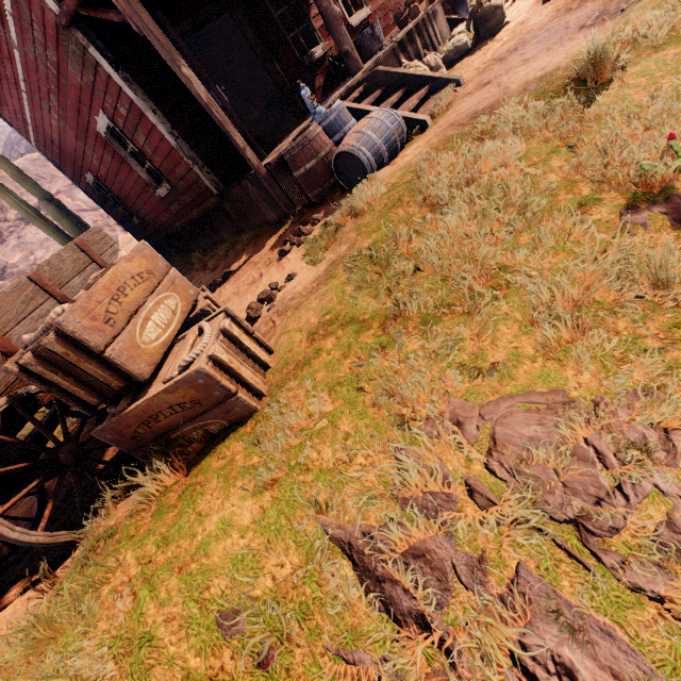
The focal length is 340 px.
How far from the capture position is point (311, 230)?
4520 mm

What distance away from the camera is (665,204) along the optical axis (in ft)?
6.93

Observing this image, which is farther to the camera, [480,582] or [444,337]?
[444,337]

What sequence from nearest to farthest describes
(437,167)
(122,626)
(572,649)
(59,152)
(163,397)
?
(572,649)
(122,626)
(163,397)
(437,167)
(59,152)

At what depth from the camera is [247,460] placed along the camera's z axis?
188 centimetres

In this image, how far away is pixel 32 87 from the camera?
7574 millimetres

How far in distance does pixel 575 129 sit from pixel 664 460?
268cm

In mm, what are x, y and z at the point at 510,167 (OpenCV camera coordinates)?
(1411, -1437, 2830)

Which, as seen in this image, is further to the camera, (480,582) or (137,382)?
(137,382)

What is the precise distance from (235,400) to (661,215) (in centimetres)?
282

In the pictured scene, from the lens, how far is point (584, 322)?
5.92 feet

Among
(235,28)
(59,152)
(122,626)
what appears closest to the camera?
(122,626)

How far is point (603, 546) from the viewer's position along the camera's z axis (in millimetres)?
1313

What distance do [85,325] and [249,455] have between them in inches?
48.8

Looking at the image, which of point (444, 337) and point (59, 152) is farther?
point (59, 152)

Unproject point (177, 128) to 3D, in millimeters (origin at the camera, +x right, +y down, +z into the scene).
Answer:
(-2936, -3816, 6121)

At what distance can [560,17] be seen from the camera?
16.3ft

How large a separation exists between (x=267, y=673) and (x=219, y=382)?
1.32 metres

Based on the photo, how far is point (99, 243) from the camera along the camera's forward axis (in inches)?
143

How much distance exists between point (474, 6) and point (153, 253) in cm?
826

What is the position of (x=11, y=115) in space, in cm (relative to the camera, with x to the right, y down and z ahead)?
(-938, -641, 970)

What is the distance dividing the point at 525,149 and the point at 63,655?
419 centimetres

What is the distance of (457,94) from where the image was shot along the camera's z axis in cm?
493
